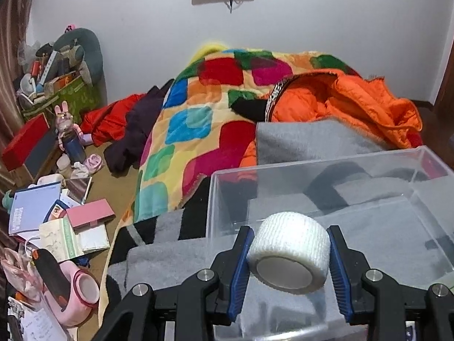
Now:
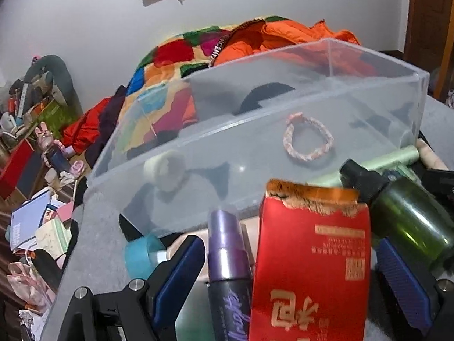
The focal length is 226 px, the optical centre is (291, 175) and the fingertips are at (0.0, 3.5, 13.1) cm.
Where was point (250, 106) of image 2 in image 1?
[329, 193]
